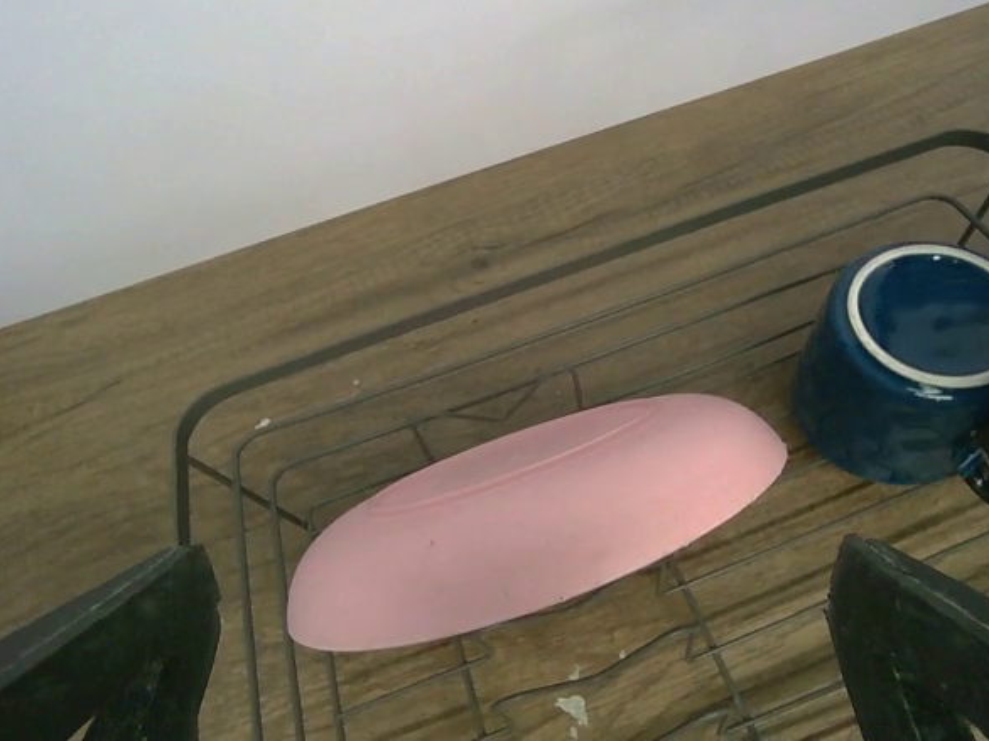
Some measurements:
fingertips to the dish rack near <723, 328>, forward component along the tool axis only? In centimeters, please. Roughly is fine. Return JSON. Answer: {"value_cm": 30}
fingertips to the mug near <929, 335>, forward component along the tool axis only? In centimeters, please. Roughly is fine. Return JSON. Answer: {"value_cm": 18}
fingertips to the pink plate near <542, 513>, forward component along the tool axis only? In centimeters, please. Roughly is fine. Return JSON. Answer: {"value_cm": 7}
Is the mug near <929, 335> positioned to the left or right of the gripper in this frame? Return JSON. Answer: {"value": "right"}
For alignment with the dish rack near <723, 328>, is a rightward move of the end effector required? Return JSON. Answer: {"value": true}
